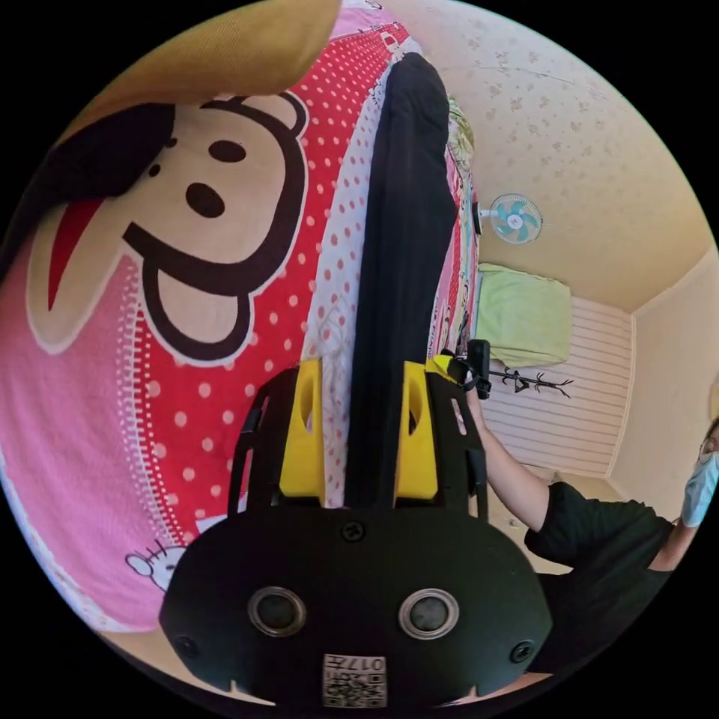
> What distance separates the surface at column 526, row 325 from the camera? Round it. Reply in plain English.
The camera sees the surface at column 526, row 325 at a depth of 1.7 m.
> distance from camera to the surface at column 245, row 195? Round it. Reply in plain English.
The depth of the surface at column 245, row 195 is 0.1 m.
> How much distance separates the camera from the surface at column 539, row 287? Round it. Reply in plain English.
The camera sees the surface at column 539, row 287 at a depth of 1.6 m.
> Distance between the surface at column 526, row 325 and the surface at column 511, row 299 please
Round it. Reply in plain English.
The vector from the surface at column 526, row 325 to the surface at column 511, row 299 has a length of 0.3 m.
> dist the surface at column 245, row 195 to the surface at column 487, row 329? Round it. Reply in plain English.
A string stretched from the surface at column 245, row 195 to the surface at column 487, row 329 would measure 2.2 m.
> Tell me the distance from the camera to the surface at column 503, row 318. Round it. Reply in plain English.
The surface at column 503, row 318 is at a depth of 1.8 m.
